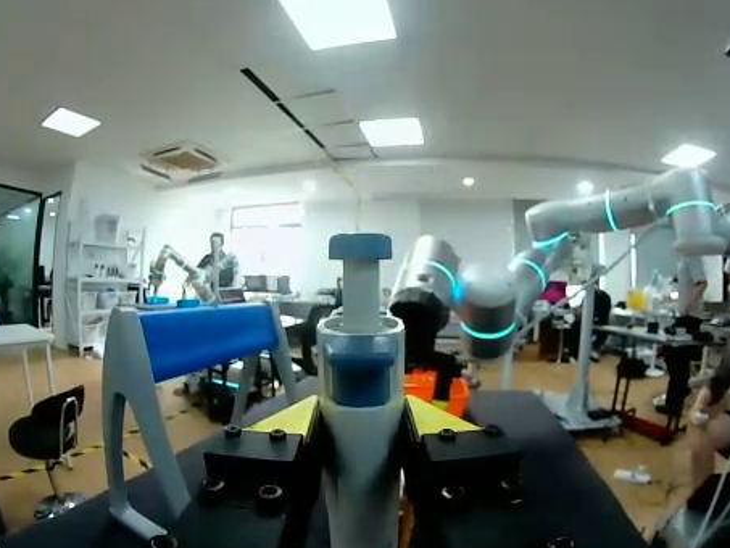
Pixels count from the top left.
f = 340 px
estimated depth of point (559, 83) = 211 centimetres
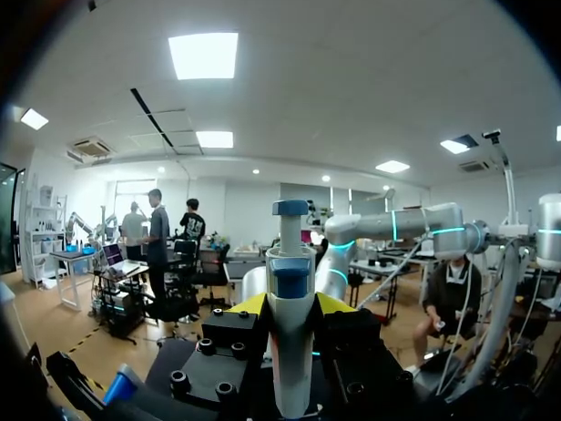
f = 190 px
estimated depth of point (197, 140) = 295 centimetres
